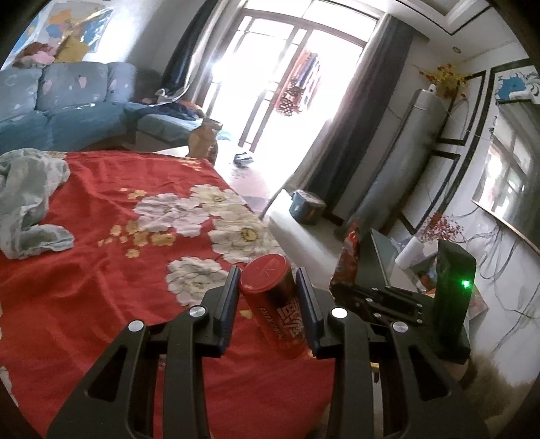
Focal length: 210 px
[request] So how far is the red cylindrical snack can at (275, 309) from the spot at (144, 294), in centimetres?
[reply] Close to 22.4 centimetres.
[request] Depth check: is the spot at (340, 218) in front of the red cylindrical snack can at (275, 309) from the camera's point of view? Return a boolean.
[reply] false
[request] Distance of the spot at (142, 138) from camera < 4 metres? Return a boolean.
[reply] true
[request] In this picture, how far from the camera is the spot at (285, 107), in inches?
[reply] The camera is 106.7 inches from the spot at (285, 107).
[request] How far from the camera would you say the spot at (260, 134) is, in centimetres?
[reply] It's 240.9 centimetres away.
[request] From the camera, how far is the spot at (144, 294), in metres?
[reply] Approximately 0.235 metres.
